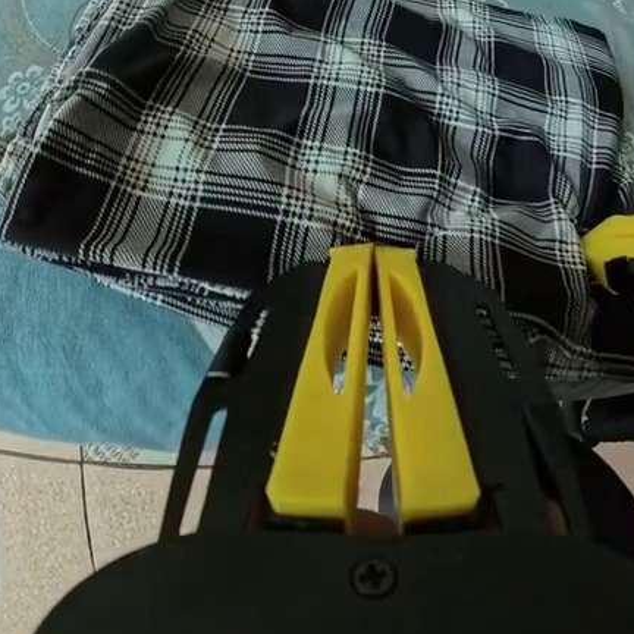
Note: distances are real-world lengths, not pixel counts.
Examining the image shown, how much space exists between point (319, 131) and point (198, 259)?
0.114m

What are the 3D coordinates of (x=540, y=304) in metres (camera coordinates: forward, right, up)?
(0.226, 0.134, 0.005)

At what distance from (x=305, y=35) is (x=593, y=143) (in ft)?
0.799

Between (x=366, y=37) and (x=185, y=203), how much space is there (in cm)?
19.4

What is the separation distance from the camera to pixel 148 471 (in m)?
0.913

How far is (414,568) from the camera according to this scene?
0.170 feet

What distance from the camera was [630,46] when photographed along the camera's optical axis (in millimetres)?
343

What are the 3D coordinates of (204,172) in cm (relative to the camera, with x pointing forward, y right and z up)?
(23.4, -6.9, 8.4)

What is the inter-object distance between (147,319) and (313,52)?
216mm

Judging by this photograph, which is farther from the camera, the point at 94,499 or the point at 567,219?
the point at 94,499

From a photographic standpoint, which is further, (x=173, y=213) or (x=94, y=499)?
(x=94, y=499)

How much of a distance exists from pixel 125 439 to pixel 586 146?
1.303 ft

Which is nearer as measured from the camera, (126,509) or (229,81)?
(229,81)

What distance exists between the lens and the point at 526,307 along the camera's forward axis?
0.735 ft

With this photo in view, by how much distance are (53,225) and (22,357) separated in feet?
0.300

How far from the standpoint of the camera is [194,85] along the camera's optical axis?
24.3 centimetres

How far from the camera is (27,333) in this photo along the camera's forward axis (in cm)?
23.4

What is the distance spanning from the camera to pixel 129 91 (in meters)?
0.219

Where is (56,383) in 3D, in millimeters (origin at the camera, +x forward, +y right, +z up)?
(236, -164, -45)

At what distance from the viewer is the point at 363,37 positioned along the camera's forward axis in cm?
27.6

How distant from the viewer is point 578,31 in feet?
0.969
